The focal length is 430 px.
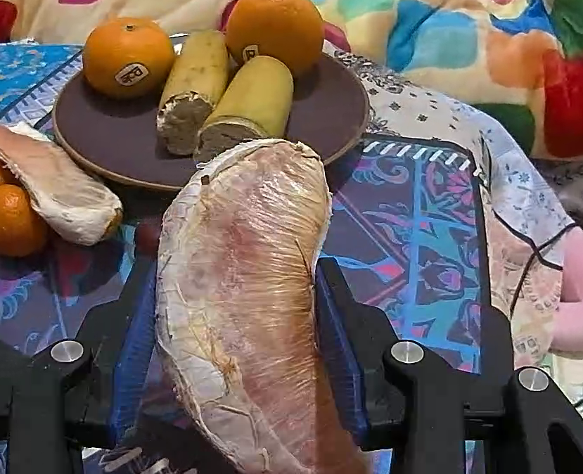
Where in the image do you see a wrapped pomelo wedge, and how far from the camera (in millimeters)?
(245, 297), 107 millimeters

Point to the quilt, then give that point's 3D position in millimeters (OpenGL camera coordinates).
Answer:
[456, 1], at (255, 328, -537)

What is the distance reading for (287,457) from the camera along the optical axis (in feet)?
0.311

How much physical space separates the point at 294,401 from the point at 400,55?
0.482 m

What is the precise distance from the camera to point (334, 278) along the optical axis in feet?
0.360

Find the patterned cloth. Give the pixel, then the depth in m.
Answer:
(414, 233), 0.211 m

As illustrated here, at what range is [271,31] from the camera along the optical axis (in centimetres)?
25.3

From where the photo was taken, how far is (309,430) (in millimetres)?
98

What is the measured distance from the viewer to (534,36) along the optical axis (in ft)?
1.546

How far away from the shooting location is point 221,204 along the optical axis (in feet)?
0.365

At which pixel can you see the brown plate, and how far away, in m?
(344, 114), 0.250 m

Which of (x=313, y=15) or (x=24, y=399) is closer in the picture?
(x=24, y=399)

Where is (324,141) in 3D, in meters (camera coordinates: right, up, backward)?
(0.018, 0.051, -0.232)

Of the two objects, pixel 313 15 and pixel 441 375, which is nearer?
pixel 441 375

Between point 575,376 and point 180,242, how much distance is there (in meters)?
0.407

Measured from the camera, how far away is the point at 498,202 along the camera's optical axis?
41.6 cm

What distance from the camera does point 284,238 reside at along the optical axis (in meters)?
0.112

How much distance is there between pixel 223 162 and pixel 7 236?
11.3 centimetres

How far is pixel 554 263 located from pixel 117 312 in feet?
1.461

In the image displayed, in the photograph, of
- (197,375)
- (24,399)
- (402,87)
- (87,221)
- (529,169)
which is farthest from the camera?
(529,169)

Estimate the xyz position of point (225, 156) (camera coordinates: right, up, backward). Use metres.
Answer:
(-0.018, 0.022, -0.117)
